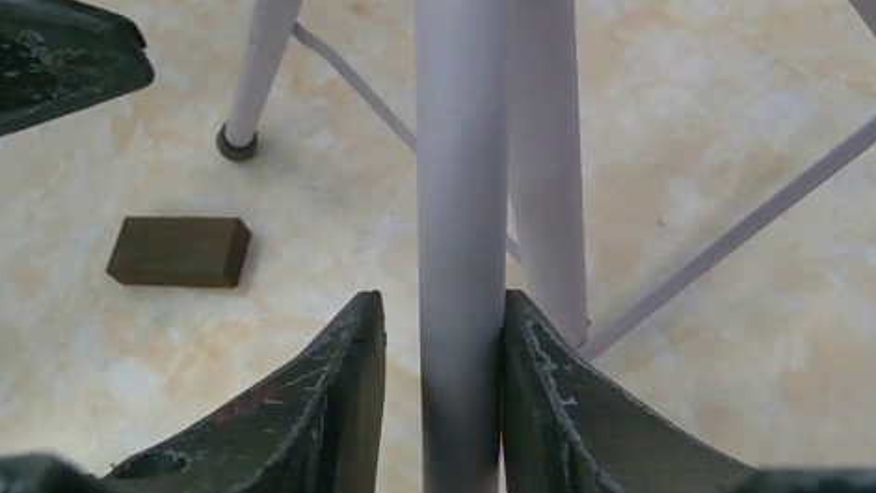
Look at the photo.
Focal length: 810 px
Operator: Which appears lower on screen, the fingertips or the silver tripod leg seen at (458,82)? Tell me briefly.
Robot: In the 2D image, the fingertips appear lower than the silver tripod leg seen at (458,82).
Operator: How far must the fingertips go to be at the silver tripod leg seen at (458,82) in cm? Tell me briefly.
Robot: Close to 5.6 centimeters.
